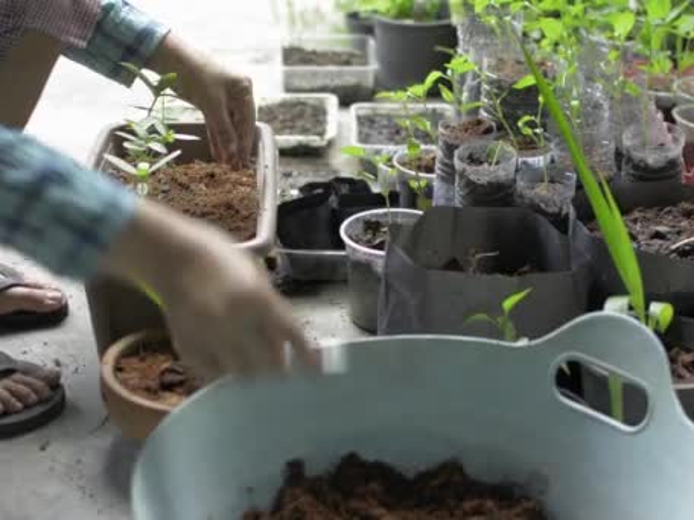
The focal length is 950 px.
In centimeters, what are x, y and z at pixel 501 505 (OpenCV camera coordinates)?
(16, 26, 100)

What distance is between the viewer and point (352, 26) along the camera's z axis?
2858 mm

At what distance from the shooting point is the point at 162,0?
3.26 meters

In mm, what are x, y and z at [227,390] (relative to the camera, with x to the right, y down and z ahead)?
(-114, 125, 915)

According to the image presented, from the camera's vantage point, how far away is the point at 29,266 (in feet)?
5.59

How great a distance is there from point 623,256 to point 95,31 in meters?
0.82

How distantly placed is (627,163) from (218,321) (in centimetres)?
107

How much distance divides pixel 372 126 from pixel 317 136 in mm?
146

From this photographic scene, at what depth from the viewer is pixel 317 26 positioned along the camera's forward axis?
286cm

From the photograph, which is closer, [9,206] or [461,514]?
[9,206]

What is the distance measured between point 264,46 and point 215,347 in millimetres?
2343

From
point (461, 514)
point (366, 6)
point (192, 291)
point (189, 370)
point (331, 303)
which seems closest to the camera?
point (192, 291)

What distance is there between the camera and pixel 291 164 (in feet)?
6.96

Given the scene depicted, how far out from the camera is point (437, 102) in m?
2.50

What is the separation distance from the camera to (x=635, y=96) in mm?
1631

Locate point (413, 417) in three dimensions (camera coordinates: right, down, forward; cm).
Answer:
(7, 17, 102)

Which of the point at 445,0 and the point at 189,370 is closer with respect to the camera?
the point at 189,370

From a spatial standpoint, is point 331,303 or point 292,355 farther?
point 331,303

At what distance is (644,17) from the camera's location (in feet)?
5.86

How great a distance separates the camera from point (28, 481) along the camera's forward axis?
1254 mm

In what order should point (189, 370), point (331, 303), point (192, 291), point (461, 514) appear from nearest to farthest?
point (192, 291) < point (461, 514) < point (189, 370) < point (331, 303)

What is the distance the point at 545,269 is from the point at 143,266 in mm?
749

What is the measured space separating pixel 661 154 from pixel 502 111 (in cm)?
30
